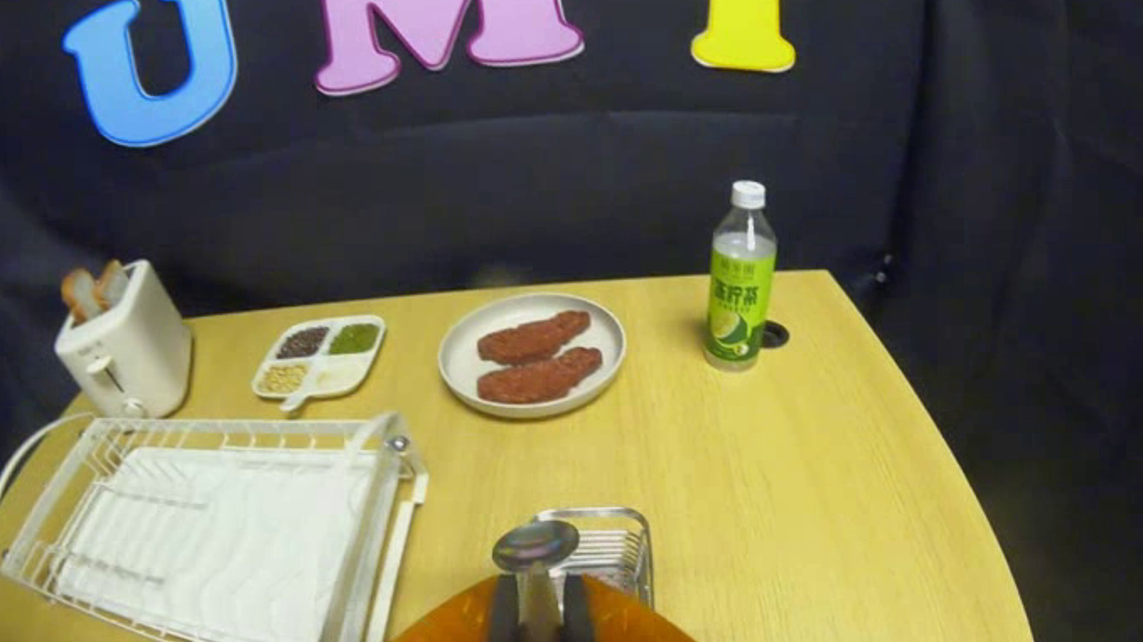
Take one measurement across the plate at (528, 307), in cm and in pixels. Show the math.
Physical span: about 19.4 cm
Edges: (439, 356), (622, 356)
Apparent span = 622 - 439 = 183 px
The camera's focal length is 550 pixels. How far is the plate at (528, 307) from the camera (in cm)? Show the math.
Depth = focal length * physical span / apparent span = 550 * 19.4 / 183 = 58.3 cm
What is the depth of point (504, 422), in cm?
51.2
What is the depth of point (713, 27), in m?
0.570
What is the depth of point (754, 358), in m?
0.523
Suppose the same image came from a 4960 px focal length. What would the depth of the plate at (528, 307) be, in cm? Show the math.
Depth = focal length * physical span / apparent span = 4960 * 19.4 / 183 = 525.8 cm
